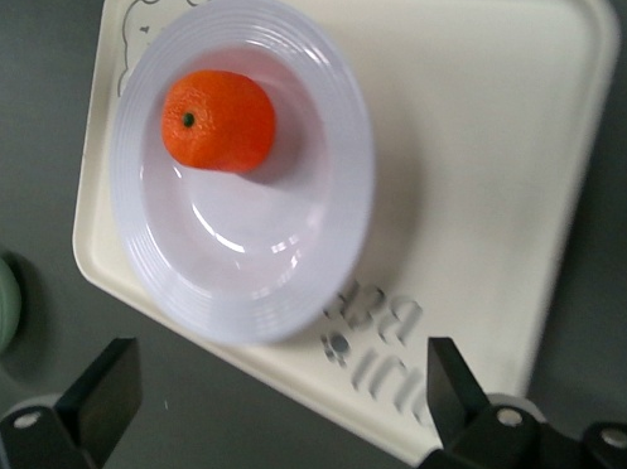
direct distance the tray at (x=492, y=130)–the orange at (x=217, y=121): 0.15 meters
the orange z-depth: 0.28 meters
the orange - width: 0.07 meters
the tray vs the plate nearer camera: the tray
